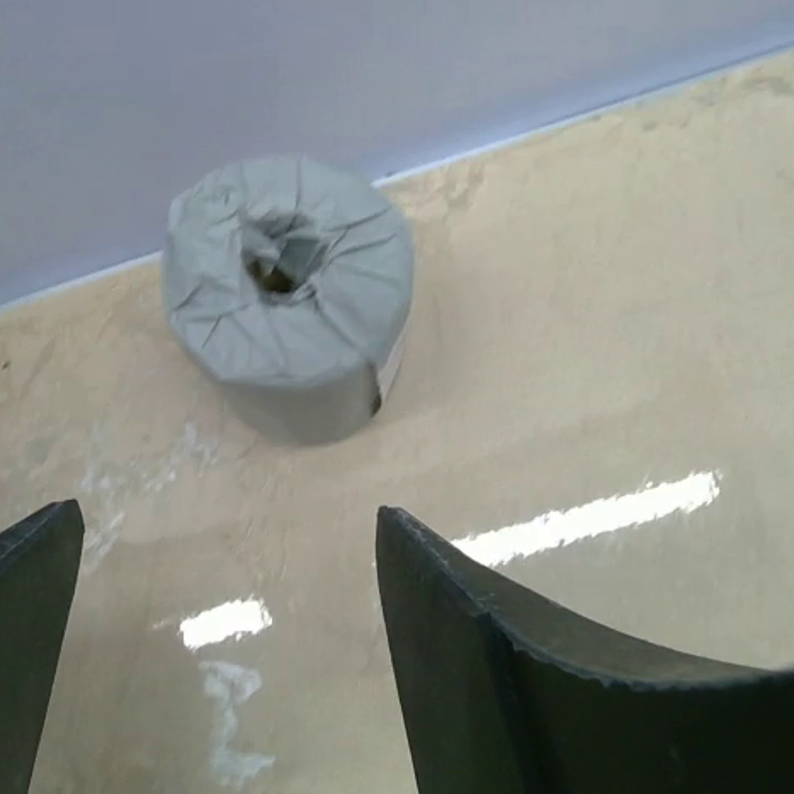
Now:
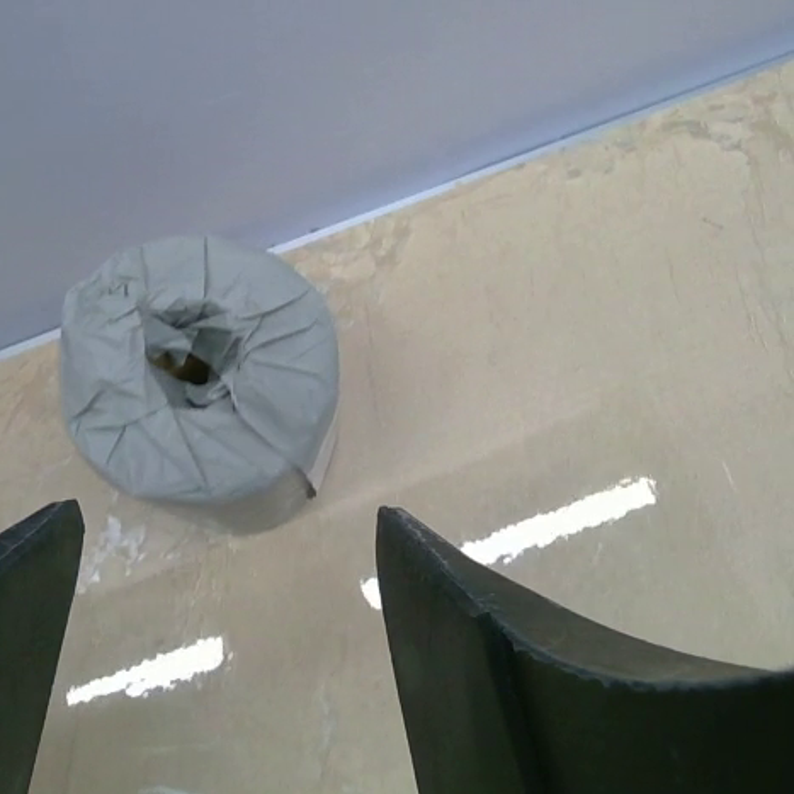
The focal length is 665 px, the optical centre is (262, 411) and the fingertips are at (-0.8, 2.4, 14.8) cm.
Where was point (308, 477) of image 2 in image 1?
[378, 378]
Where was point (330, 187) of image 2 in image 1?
[411, 131]
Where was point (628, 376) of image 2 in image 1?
[688, 325]
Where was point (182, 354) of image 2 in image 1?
[270, 264]
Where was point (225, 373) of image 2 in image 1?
[310, 276]
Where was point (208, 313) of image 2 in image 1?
[297, 224]
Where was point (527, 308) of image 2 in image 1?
[593, 253]
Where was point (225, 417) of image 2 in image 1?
[308, 314]
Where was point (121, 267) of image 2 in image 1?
[223, 179]
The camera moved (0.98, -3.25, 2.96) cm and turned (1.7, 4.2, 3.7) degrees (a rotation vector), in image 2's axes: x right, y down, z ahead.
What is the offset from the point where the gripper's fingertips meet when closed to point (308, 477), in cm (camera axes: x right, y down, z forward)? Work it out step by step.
Match in image 1: (378, 378)
Lens distortion: small
Without the rotation = (378, 378) rotated by (-1.7, -4.2, -3.7) degrees = (327, 392)
Parallax in y = 392 - 477 = -85 px
Pixels from centre = 392 - 411 = -19 px
Depth = (focal length * move down - pixels from centre * move ahead) / parallax = (665 * (-3.25) - (-19) * 2.96) / (-85) = (-2161.25 - (-56.24)) / (-85) = -2105.01 / (-85) = 24.8 cm
Right of the camera = (x - centre x) * depth / focal length = (308 - 262) * 24.8 / 665 = 1.7 cm
Down from the camera = (y - centre y) * depth / focal length = (477 - 411) * 24.8 / 665 = 2.5 cm
Offset = (right, down, depth) - fingertips = (1.7, 2.5, 24.8) - (-0.8, 2.4, 14.8) = (2.5, 0.1, 10.0) cm
Would closing now pinch that exact spot? no
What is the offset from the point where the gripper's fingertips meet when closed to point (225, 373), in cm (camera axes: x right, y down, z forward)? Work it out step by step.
Match in image 1: (310, 276)
Lens distortion: small
Without the rotation = (310, 276) rotated by (-1.7, -4.2, -3.7) degrees = (253, 295)
Parallax in y = 295 - 373 = -78 px
Pixels from centre = 295 - 411 = -116 px
Depth = (focal length * move down - pixels from centre * move ahead) / parallax = (665 * (-3.25) - (-116) * 2.96) / (-78) = (-2161.25 - (-343.36)) / (-78) = -1817.89 / (-78) = 23.3 cm
Right of the camera = (x - centre x) * depth / focal length = (225 - 262) * 23.3 / 665 = -1.3 cm
Down from the camera = (y - centre y) * depth / focal length = (373 - 411) * 23.3 / 665 = -1.3 cm
Offset = (right, down, depth) - fingertips = (-1.3, -1.3, 23.3) - (-0.8, 2.4, 14.8) = (-0.5, -3.7, 8.5) cm
Would closing now pinch that exact spot? no
